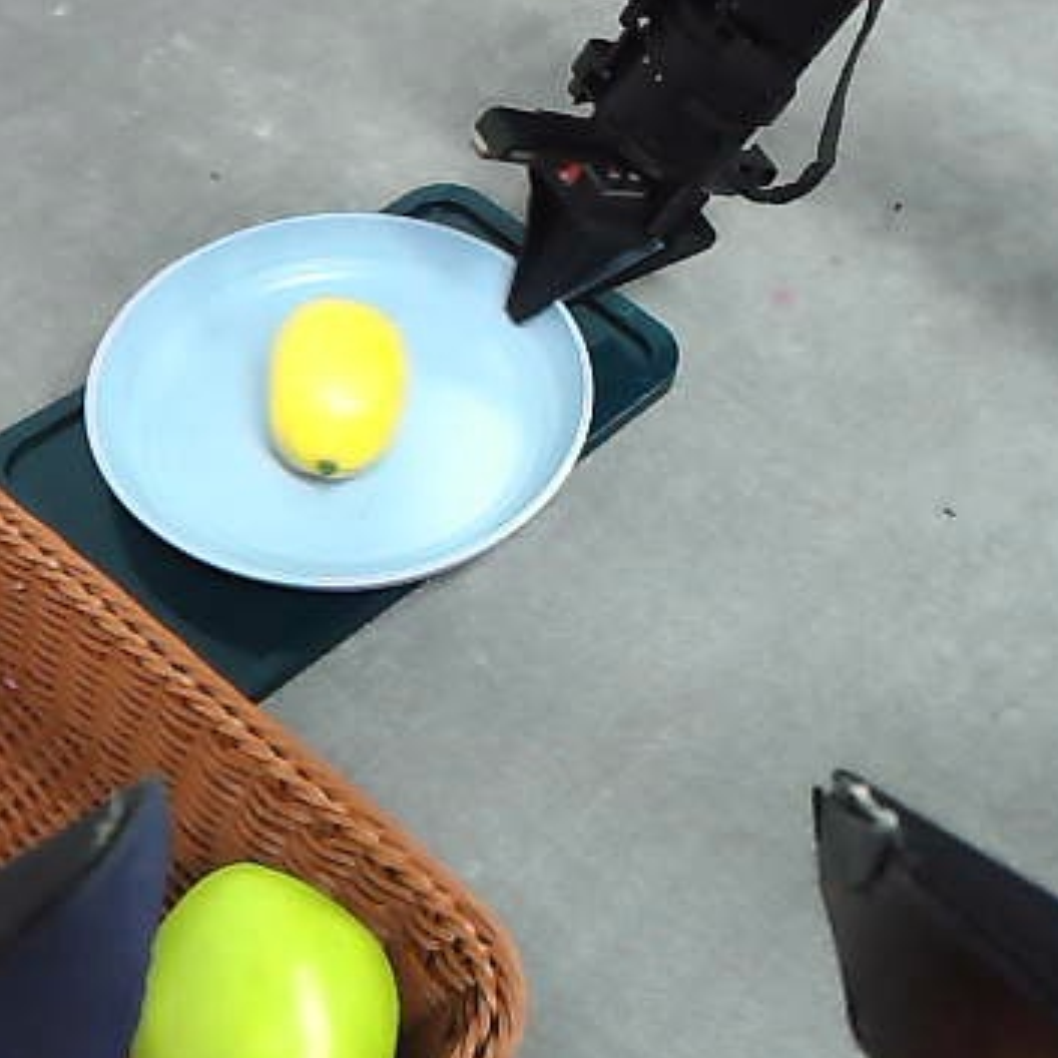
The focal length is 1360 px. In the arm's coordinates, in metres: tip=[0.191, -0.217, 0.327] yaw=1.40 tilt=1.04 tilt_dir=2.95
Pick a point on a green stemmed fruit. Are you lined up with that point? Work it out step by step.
Green stemmed fruit: pixel (269, 1029)
Going straight down, the gripper lands: below the image
Error right in the image ≈ -0.053 m
Error up in the image ≈ 0.070 m
Image right, in the arm's axes = (cos(yaw), sin(yaw)) = (cos(1.40), sin(1.40)) = (0.170, 0.985)
Image up, in the arm's axes = (-sin(yaw), cos(yaw)) = (-0.985, 0.170)
Move = error right · image right + error up · image up = -0.053 · (0.170, 0.985) + 0.070 · (-0.985, 0.170) = (-0.078, -0.040) m
Goal = tip + move = (0.191, -0.217) + (-0.078, -0.040) = (0.113, -0.257) m
Length of the move = √((-0.078)² + (-0.040)²) = 0.088 m
Lined up (within 0.02 m)? 0.088 ≥ 0.02, so no
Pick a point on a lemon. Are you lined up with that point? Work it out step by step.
Lemon: pixel (332, 383)
Going straight down, the gripper lands: below the image
Error right in the image ≈ -0.056 m
Error up in the image ≈ 0.324 m
Image right, in the arm's axes = (cos(yaw), sin(yaw)) = (cos(1.40), sin(1.40)) = (0.170, 0.985)
Image up, in the arm's axes = (-sin(yaw), cos(yaw)) = (-0.985, 0.170)
Move = error right · image right + error up · image up = -0.056 · (0.170, 0.985) + 0.324 · (-0.985, 0.170) = (-0.329, 0.000) m
Goal = tip + move = (0.191, -0.217) + (-0.329, 0.000) = (-0.138, -0.217) m
Length of the move = √((-0.329)² + 0.000²) = 0.329 m
Lined up (within 0.02 m)? 0.329 ≥ 0.02, so no
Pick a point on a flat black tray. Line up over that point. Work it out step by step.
Flat black tray: pixel (208, 605)
Going straight down, the gripper lands: below the image
Error right in the image ≈ -0.101 m
Error up in the image ≈ 0.256 m
Image right, in the arm's axes = (cos(yaw), sin(yaw)) = (cos(1.40), sin(1.40)) = (0.170, 0.985)
Image up, in the arm's axes = (-sin(yaw), cos(yaw)) = (-0.985, 0.170)
Move = error right · image right + error up · image up = -0.101 · (0.170, 0.985) + 0.256 · (-0.985, 0.170) = (-0.269, -0.056) m
Goal = tip + move = (0.191, -0.217) + (-0.269, -0.056) = (-0.078, -0.273) m
Length of the move = √((-0.269)² + (-0.056)²) = 0.275 m
Lined up before moving (within 0.02 m)? 0.275 ≥ 0.02, so no
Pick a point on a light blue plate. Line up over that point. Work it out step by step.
Light blue plate: pixel (449, 467)
Going straight down, the gripper lands: below the image
Error right in the image ≈ -0.011 m
Error up in the image ≈ 0.324 m
Image right, in the arm's axes = (cos(yaw), sin(yaw)) = (cos(1.40), sin(1.40)) = (0.170, 0.985)
Image up, in the arm's axes = (-sin(yaw), cos(yaw)) = (-0.985, 0.170)
Move = error right · image right + error up · image up = -0.011 · (0.170, 0.985) + 0.324 · (-0.985, 0.170) = (-0.321, 0.044) m
Goal = tip + move = (0.191, -0.217) + (-0.321, 0.044) = (-0.130, -0.173) m
Length of the move = √((-0.321)² + 0.044²) = 0.324 m
Lined up before moving (within 0.02 m)? 0.324 ≥ 0.02, so no
